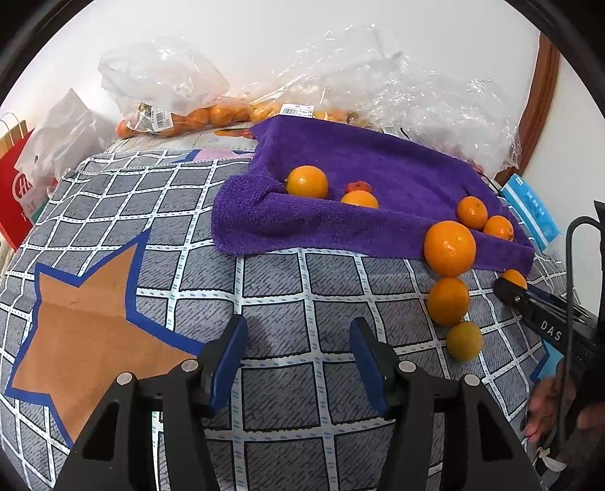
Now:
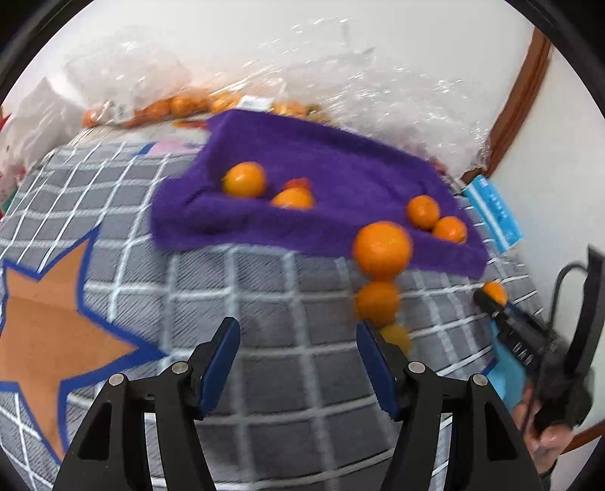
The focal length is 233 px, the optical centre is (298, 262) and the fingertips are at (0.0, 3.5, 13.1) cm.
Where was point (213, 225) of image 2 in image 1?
[282, 227]
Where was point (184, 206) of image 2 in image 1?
[252, 207]
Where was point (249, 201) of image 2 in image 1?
[320, 201]
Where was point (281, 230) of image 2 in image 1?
[351, 231]
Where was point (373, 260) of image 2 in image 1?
[443, 258]
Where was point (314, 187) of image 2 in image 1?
[373, 190]
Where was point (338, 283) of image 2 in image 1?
[408, 284]
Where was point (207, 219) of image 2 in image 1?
[277, 220]
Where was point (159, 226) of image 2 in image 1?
[223, 229]
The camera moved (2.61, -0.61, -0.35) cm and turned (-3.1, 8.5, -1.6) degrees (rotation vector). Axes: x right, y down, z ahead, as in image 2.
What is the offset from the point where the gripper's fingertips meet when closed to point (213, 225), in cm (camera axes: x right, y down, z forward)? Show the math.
In image 1: (282, 227)
Lens distortion: too large to triangulate
Depth by eye ≈ 14.5 cm
Right of the camera ≈ -5.6 cm
Down from the camera ≈ -2.4 cm
Offset = (right, down, depth) - fingertips = (-5.6, -2.4, 14.5) - (0.0, 3.5, 13.1) = (-5.6, -5.9, 1.4) cm
If I closed now, would that point be between the fingertips? no
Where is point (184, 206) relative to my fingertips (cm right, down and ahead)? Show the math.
In image 1: (252, 207)
Lens distortion: too large to triangulate
Depth by eye ≈ 12.9 cm
Right of the camera ≈ -7.1 cm
Down from the camera ≈ -3.5 cm
Offset = (right, down, depth) - fingertips = (-7.1, -3.5, 12.9) - (0.0, 3.5, 13.1) = (-7.1, -7.0, -0.2) cm
If I closed now, would that point be between the fingertips? no
